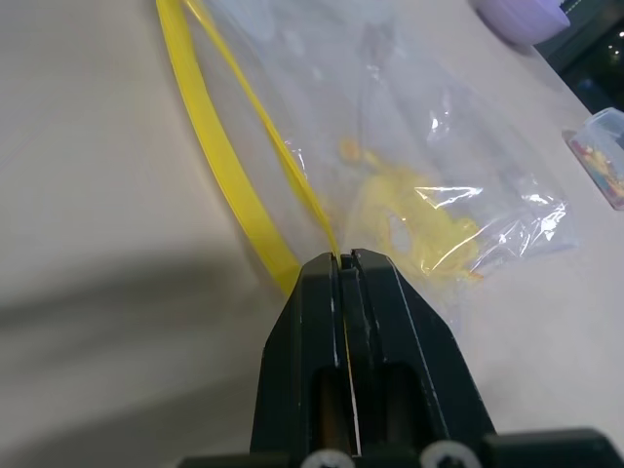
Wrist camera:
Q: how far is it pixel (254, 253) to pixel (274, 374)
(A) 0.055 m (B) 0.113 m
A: (A)
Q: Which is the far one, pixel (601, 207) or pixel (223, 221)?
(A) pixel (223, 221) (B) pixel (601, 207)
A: (B)
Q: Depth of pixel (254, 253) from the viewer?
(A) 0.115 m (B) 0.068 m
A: (A)
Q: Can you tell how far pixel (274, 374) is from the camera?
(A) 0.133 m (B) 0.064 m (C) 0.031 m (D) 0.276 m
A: (B)
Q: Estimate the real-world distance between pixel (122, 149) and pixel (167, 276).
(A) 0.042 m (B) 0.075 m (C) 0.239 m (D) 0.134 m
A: (A)
